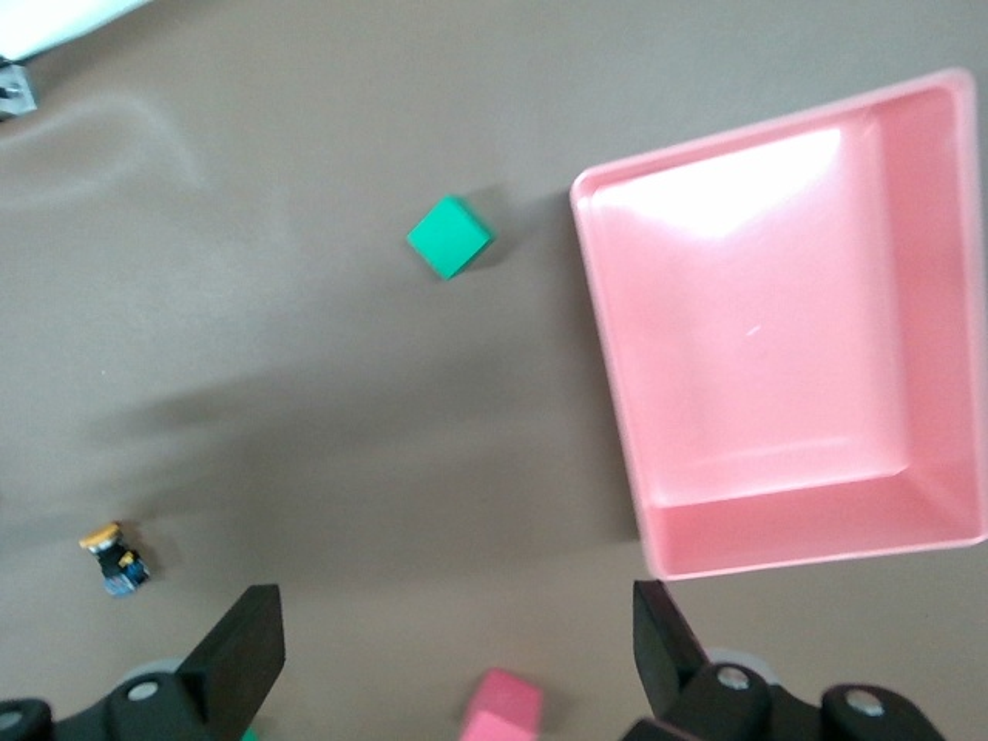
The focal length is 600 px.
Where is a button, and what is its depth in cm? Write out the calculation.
Position in the image: (115, 559)
Edge pixels: (98, 529), (134, 591)
Size in pixels = √((134 - 98)² + (591 - 529)²) = 72 px
Real size ≈ 8.0 cm
Distance from the camera = focal length × real size / size in pixels = 600 × 8.0 / 72 = 66.7 cm
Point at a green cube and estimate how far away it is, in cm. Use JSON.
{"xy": [450, 236], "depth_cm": 47.5}
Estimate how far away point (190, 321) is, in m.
0.593
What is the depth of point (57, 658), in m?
0.760
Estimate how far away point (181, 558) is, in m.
0.679
